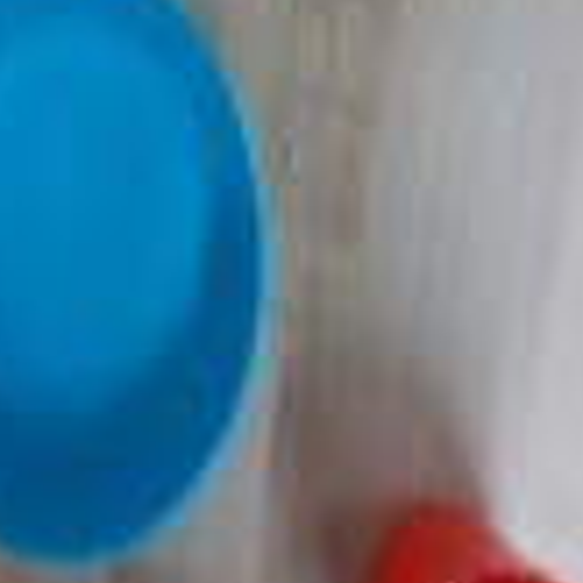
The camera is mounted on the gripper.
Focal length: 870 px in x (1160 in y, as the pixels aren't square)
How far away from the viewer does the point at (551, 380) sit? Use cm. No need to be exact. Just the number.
30

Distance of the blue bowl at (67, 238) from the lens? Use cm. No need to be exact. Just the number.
30

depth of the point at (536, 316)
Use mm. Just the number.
296

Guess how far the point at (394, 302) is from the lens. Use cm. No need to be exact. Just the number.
30

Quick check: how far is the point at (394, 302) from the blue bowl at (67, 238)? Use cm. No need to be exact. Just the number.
11

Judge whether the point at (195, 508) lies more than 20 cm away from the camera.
yes

